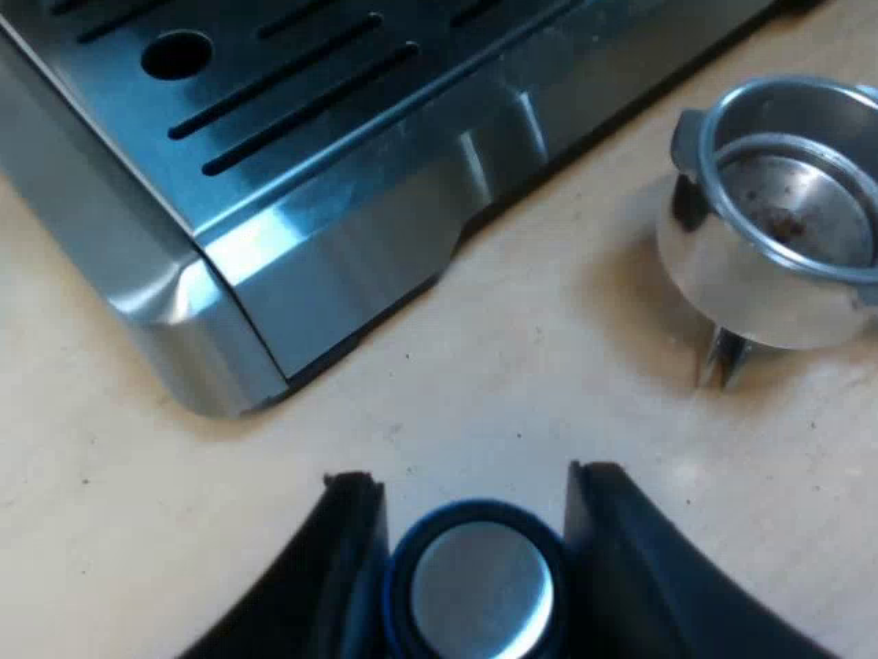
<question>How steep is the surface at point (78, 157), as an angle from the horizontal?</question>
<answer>11°</answer>
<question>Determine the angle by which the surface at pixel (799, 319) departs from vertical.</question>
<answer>3°</answer>
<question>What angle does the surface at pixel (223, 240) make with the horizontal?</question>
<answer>16°</answer>
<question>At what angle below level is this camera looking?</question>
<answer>58°</answer>
